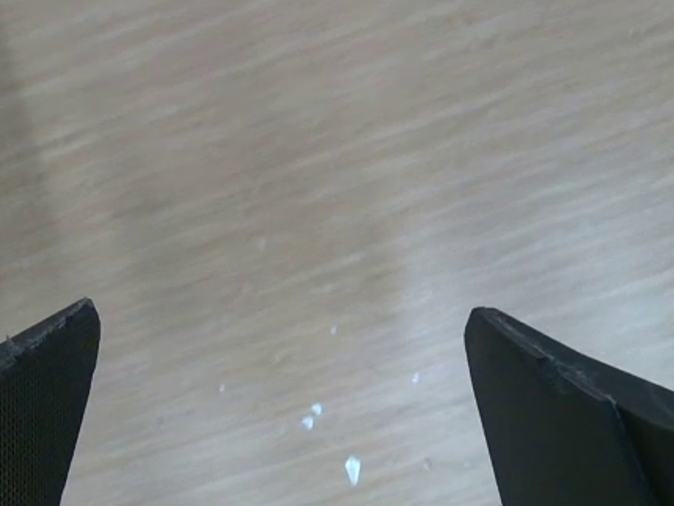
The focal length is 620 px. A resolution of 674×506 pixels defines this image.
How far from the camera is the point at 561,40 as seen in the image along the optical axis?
39.0cm

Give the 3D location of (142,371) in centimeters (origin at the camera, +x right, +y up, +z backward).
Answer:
(-12.8, -7.8, -39.9)

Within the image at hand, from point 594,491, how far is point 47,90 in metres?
0.410

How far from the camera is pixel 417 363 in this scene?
394 mm

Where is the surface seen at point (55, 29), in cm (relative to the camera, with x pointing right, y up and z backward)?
(-18.9, 15.0, -39.9)

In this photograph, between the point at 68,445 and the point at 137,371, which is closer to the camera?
the point at 68,445

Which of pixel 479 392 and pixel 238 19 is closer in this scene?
pixel 479 392

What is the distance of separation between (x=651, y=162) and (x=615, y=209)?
0.036m

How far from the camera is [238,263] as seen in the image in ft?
1.302

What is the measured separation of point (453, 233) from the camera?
393mm

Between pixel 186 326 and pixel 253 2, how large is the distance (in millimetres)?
215

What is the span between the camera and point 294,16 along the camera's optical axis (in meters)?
0.395

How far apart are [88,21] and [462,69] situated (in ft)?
0.813

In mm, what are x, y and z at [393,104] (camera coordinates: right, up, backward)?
(36, 94, -393)

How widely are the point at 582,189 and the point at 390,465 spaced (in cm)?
21.1

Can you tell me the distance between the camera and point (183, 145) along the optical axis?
397mm

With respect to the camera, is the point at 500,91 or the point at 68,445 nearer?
the point at 68,445

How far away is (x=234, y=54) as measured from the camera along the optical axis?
396 millimetres

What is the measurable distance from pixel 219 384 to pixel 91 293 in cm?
10.4

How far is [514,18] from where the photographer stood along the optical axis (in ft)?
1.282

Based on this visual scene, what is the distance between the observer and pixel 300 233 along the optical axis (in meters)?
0.396
